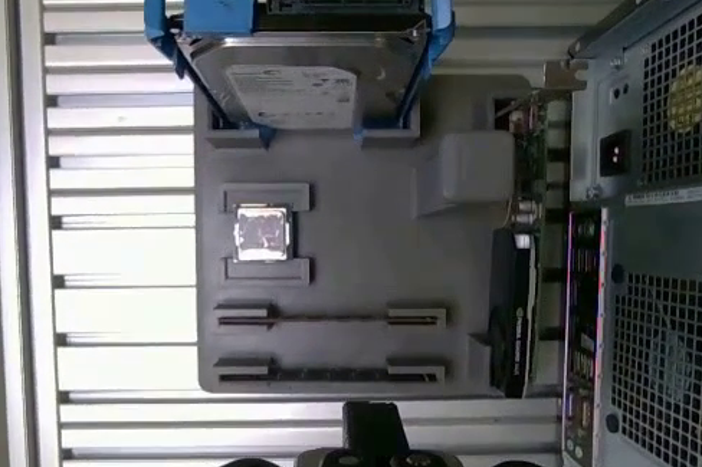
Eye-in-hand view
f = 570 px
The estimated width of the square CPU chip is 3.5 cm.
